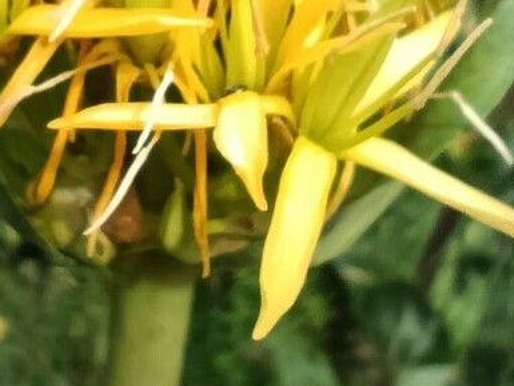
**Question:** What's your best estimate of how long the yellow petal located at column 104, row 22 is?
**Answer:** 2.3 cm

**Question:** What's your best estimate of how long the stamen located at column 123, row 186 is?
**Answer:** 1.4 cm

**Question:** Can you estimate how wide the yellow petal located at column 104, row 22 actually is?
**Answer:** 0.3 cm

